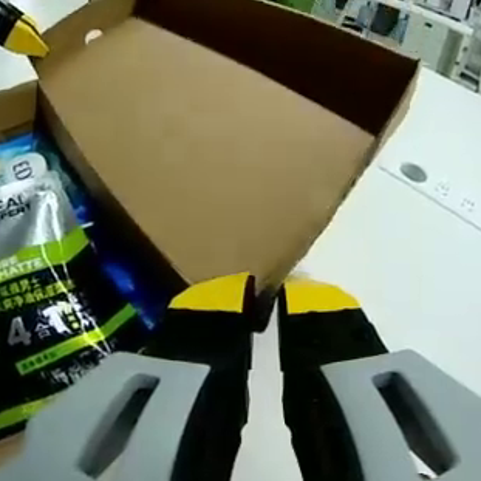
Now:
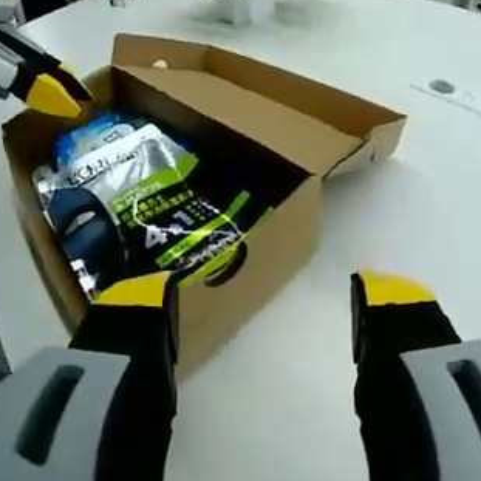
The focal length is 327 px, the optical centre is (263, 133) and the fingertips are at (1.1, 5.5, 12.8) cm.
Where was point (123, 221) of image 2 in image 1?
out of view
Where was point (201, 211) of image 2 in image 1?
[76, 315]
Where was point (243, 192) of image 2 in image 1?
[128, 305]
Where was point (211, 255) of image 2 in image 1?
[76, 378]
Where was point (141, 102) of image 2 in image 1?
[55, 136]
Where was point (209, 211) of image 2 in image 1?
[84, 318]
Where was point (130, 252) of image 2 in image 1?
out of view
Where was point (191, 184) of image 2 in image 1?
[72, 273]
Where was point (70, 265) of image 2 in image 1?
out of view
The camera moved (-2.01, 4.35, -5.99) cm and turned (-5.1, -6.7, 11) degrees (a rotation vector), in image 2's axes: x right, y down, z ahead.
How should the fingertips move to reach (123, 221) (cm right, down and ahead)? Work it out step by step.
Match in image 1: out of view, so can't triangulate
Estimated depth ≈ 18.8 cm
Right of the camera ≈ -8.9 cm
Down from the camera ≈ 5.6 cm
From the fingertips = (right, down, depth) − fingertips = (-8.9, 5.6, 18.8) − (1.1, 5.5, 12.8) = (-10.0, 0.1, 6.0) cm
Between the fingers? no
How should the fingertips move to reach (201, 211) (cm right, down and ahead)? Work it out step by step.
Match in image 1: (76, 315)
Lens distortion: too large to triangulate
Estimated depth ≈ 19.9 cm
Right of the camera ≈ -3.9 cm
Down from the camera ≈ 4.9 cm
From the fingertips = (right, down, depth) − fingertips = (-3.9, 4.9, 19.9) − (1.1, 5.5, 12.8) = (-5.0, -0.6, 7.1) cm
Between the fingers? no
